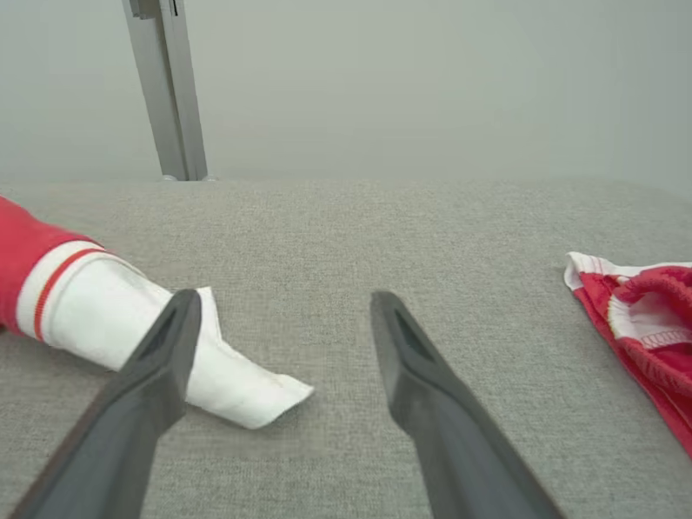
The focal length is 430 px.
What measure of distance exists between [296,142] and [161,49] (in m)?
0.23

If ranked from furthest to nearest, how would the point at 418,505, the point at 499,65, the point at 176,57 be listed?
the point at 499,65, the point at 176,57, the point at 418,505

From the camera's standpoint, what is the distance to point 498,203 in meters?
0.36

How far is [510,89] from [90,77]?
0.59m

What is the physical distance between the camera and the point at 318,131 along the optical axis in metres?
0.65

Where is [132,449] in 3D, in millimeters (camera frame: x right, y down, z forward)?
(-34, 31, 65)

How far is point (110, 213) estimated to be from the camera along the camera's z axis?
1.016 ft

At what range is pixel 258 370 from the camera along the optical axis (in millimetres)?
172

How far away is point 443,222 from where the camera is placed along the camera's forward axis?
1.059ft

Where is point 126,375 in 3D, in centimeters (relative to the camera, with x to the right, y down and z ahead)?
(-4.1, 2.2, 7.5)

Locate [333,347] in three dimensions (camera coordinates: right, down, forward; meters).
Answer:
(-0.007, 0.043, 0.212)

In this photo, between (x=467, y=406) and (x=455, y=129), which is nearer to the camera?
(x=467, y=406)

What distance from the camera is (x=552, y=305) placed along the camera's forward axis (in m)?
0.25

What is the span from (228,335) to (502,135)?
1.958 feet

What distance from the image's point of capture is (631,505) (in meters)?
0.17

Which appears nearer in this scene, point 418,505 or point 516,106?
point 418,505

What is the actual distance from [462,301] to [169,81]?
21.23 inches

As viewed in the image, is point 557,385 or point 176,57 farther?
point 176,57

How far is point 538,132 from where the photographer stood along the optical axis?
689 mm

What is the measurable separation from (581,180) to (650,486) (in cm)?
29.5

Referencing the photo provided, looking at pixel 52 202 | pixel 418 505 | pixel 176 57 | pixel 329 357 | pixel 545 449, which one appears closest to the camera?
pixel 418 505

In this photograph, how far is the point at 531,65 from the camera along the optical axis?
2.079 ft

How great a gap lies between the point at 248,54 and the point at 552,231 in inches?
17.83
